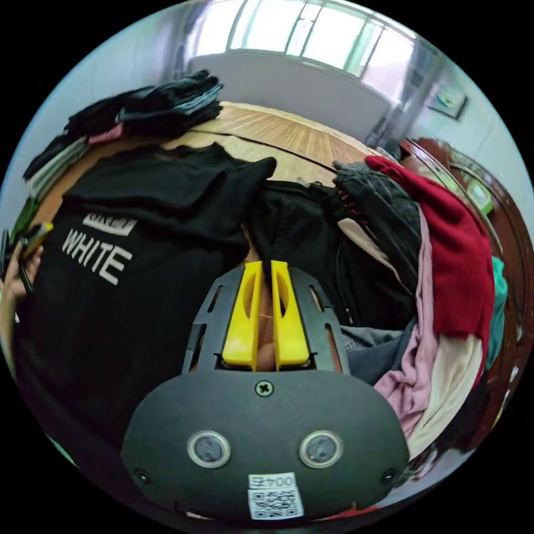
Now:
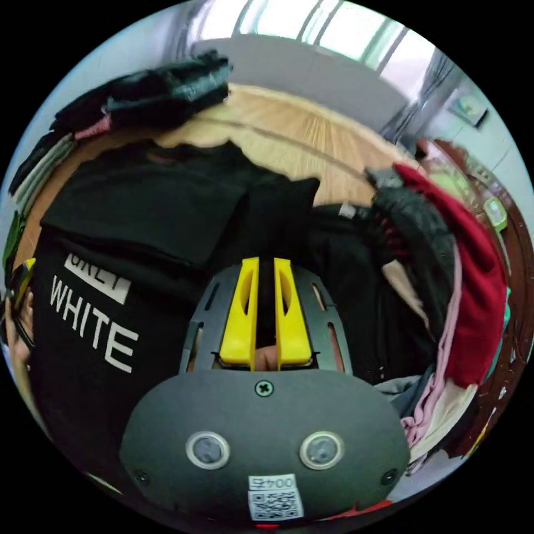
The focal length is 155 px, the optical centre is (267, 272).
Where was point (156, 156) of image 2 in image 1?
[161, 154]
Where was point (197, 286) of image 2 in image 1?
[182, 222]
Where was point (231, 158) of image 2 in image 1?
[216, 153]
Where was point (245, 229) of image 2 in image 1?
[220, 191]
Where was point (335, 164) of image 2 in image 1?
[305, 159]
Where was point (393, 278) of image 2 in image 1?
[350, 232]
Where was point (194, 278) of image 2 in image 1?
[181, 218]
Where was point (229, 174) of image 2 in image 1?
[214, 164]
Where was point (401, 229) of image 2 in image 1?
[352, 192]
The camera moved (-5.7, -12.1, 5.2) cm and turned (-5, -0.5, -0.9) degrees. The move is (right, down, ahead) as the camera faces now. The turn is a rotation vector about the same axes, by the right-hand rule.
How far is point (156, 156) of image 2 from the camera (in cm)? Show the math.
In image 1: (161, 154)
Lens distortion: too large to triangulate
Depth by eye ≈ 24.2 cm
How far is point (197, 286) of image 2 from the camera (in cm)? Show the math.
In image 1: (182, 222)
Lens distortion: too large to triangulate
Depth by eye ≈ 17.0 cm
